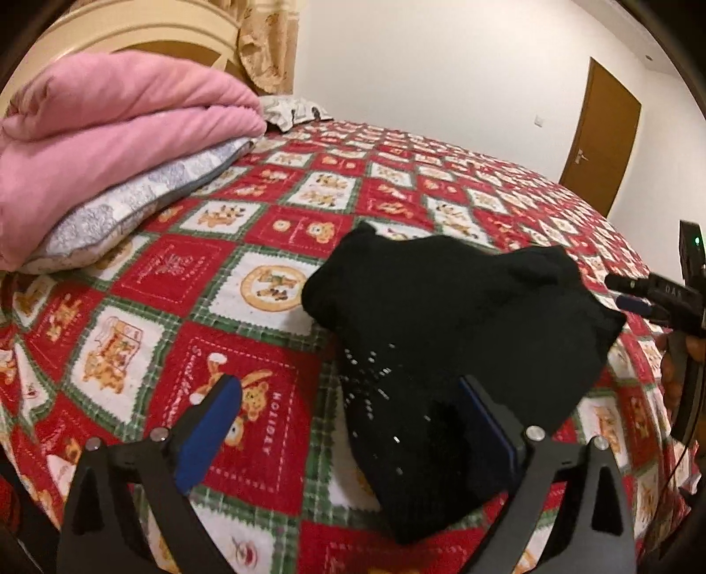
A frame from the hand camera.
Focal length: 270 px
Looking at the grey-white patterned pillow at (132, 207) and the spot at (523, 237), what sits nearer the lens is the grey-white patterned pillow at (132, 207).
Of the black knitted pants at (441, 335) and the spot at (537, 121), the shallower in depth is the black knitted pants at (441, 335).
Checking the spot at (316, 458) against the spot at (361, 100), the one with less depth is the spot at (316, 458).
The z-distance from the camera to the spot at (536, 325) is 14.9 cm.
